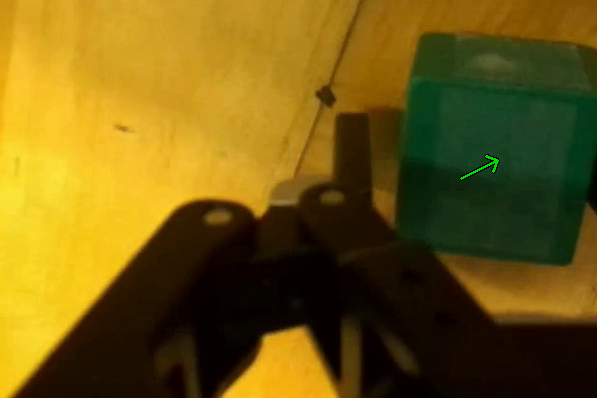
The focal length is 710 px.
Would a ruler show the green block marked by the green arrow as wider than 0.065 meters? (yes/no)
No
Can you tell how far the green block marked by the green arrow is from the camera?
0.142 meters
